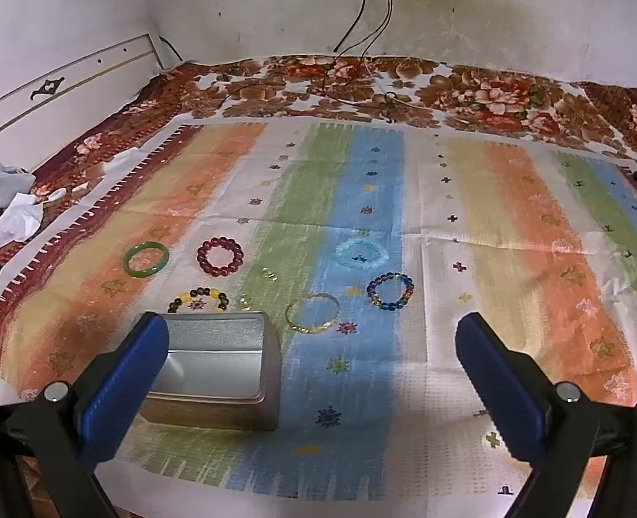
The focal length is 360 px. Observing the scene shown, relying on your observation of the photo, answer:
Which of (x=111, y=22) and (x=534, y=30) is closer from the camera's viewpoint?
(x=534, y=30)

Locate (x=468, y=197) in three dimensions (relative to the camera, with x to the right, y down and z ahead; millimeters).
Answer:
(270, -105, 592)

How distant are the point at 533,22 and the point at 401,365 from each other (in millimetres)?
1228

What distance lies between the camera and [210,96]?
3.422 ft

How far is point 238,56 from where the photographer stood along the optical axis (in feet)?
4.020

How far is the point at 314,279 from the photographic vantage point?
466 mm

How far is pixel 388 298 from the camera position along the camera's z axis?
17.00 inches

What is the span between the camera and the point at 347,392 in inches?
12.99

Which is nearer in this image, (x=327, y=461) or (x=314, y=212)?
(x=327, y=461)

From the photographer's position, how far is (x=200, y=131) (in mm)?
869

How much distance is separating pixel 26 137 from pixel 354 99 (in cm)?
102.5

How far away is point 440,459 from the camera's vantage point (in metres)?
0.220

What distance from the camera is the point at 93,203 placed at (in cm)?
62.5

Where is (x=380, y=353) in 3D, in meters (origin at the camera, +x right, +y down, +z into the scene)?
(0.065, 0.101, 0.364)

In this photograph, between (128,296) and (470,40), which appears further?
(470,40)

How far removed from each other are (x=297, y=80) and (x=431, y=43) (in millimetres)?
494

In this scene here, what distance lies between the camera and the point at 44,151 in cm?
80.9

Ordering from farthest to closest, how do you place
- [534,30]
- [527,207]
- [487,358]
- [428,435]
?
[534,30] > [527,207] > [428,435] > [487,358]

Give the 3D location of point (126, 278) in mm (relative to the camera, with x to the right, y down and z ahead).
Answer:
(-280, 34, 465)

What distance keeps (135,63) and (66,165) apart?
642mm

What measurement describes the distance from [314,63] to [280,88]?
20.0cm

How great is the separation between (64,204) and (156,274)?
367 mm

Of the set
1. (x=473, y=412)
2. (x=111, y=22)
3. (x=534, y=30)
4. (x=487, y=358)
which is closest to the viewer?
(x=487, y=358)
